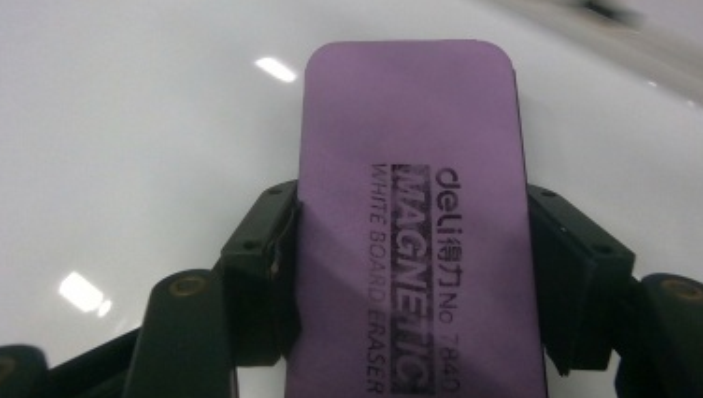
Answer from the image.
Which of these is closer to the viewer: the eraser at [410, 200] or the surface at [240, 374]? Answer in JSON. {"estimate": "eraser at [410, 200]"}
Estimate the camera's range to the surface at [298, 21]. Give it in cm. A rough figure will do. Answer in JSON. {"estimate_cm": 14}
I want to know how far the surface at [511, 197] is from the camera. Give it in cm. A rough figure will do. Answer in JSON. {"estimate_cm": 8}
